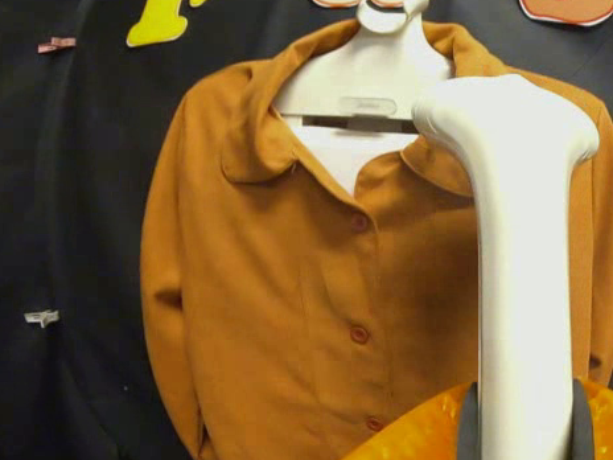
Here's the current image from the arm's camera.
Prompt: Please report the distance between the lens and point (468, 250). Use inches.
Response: 11.7 inches

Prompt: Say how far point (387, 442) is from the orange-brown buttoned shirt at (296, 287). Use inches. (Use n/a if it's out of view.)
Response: 9.7 inches

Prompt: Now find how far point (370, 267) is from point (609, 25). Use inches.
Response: 27.4 inches

